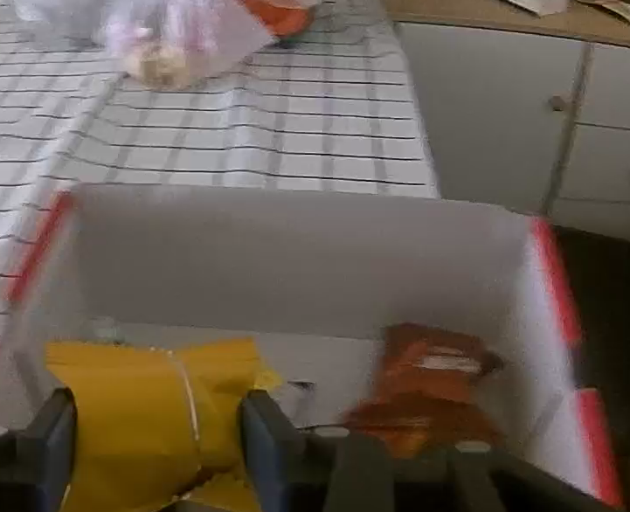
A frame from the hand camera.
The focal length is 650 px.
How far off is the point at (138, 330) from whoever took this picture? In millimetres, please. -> 409 millimeters
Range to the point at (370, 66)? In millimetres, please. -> 728 millimeters
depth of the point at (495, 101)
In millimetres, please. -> 900 millimeters
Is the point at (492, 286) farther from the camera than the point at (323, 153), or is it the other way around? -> the point at (323, 153)
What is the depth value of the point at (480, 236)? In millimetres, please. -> 362 millimeters
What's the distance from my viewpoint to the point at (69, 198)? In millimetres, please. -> 352 millimeters
